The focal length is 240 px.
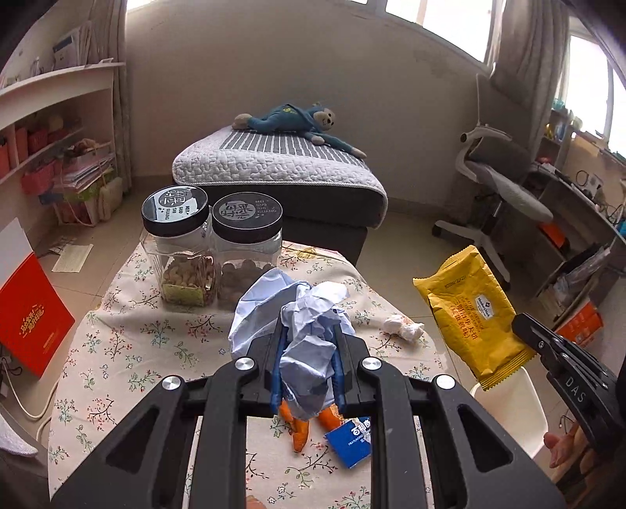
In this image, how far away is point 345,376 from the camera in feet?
0.234

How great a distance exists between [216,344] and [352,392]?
0.969 feet

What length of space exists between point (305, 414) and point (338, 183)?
531mm

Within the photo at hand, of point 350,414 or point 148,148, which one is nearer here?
point 350,414

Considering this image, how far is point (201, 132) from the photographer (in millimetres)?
967

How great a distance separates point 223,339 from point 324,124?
780 mm

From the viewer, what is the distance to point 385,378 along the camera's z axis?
0.220 feet

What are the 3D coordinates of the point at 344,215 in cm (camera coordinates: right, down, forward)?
(9.4, -11.5, 62.1)

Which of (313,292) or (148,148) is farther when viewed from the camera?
(148,148)

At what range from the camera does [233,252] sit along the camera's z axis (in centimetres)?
28.5

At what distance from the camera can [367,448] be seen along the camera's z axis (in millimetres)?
215

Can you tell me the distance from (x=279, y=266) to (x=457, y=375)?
25.95 inches

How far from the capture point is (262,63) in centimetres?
79.1

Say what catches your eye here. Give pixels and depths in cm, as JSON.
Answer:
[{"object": "table", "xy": [117, 352], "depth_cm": 25.1}, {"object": "small white tissue", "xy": [403, 329], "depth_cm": 35.9}]

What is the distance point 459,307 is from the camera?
184 millimetres

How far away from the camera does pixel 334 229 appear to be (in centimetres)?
65.6

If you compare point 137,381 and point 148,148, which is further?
point 148,148

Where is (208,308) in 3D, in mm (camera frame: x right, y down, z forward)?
(-157, 77, 351)
